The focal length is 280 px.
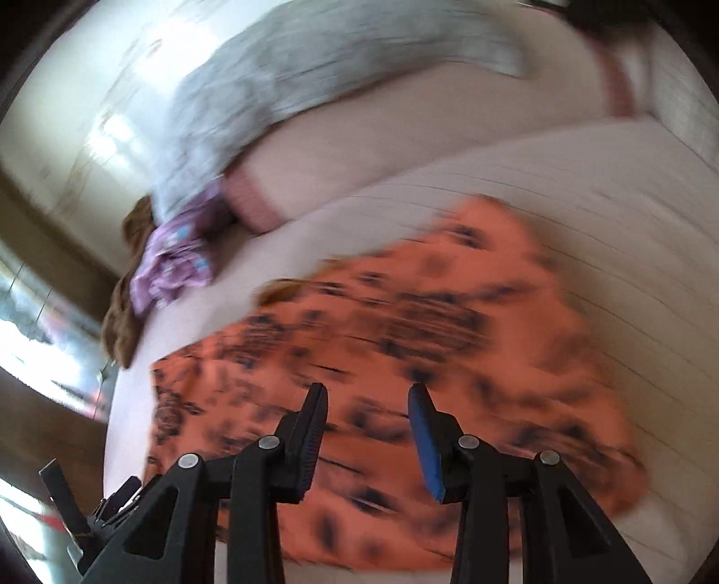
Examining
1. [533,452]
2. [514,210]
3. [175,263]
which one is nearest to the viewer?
[533,452]

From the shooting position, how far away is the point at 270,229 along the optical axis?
449 millimetres

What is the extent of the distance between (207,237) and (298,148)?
264 mm

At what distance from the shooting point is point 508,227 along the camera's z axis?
7.41 inches

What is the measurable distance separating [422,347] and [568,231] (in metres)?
0.178

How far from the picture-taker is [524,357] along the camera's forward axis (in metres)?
0.147

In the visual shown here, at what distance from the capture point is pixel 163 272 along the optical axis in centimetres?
41.5

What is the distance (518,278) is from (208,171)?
0.468 metres

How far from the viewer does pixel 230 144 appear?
32.8cm

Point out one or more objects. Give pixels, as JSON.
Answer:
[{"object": "orange floral garment", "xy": [382, 360]}]

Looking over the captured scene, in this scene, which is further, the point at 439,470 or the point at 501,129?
the point at 501,129

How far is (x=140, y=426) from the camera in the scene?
0.256 metres

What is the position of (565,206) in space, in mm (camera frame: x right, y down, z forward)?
(201, -107, 206)

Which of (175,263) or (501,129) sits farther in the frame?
(175,263)

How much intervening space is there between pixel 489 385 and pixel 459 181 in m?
0.254

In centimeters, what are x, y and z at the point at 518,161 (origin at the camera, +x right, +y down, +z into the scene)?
(19.4, -19.2, 26.8)

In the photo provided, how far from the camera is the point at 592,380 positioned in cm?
11.6

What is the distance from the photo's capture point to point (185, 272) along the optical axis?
411 mm
